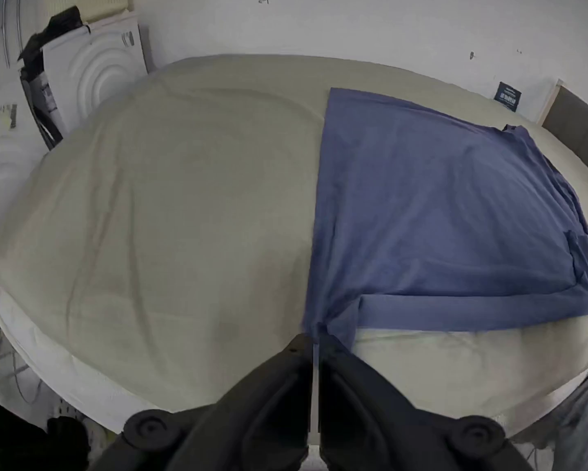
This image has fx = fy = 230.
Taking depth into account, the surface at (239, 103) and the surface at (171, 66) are seventy-four centimetres apart.
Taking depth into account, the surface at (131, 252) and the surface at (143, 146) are twenty-two centimetres apart.
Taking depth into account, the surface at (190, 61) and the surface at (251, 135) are ninety centimetres apart.
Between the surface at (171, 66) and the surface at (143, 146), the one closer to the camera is the surface at (143, 146).
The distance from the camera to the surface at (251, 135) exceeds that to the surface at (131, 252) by eleven centimetres.
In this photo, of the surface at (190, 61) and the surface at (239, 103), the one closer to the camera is the surface at (239, 103).
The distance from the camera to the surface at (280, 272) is twenty centimetres.
